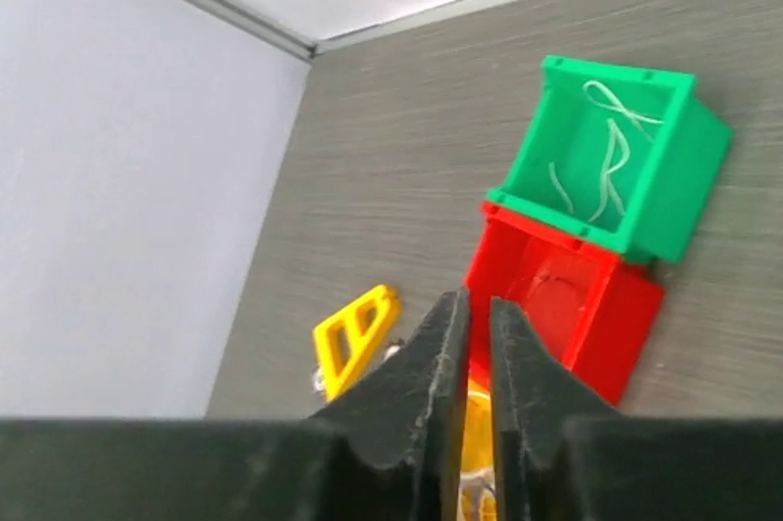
Where's the green bin at [682, 151] relative to the claw, left or right? Return JSON. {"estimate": "right"}
What's the along-axis gap between the gripper tips and the green bin at [682, 151]? Use millimeters. Return JSON. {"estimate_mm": 242}
